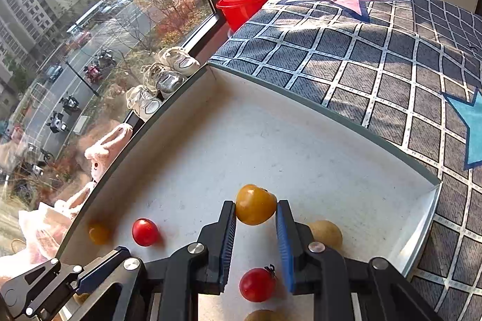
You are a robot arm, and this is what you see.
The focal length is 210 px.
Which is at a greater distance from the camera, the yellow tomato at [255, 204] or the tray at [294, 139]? the tray
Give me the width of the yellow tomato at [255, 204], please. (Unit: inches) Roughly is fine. about 1 inch
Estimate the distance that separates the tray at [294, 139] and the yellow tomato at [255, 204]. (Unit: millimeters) about 70 millimeters
